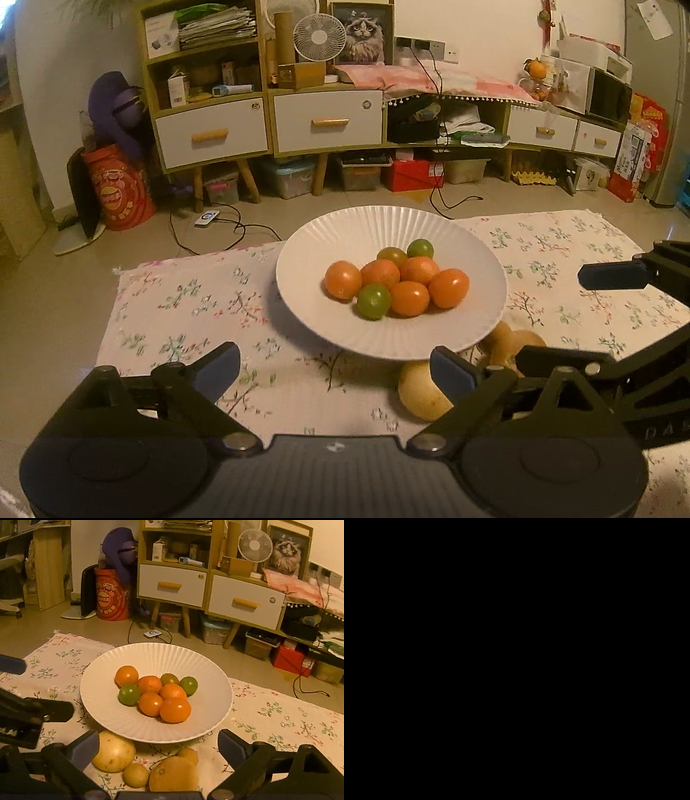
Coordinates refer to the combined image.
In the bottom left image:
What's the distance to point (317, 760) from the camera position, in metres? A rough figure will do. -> 0.07 metres.
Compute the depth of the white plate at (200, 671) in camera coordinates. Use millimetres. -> 349 millimetres.
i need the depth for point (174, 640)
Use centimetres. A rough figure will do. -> 120 centimetres.
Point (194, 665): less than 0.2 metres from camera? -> No.
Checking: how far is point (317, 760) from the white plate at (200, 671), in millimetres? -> 282 millimetres.
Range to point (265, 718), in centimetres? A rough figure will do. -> 30 centimetres.
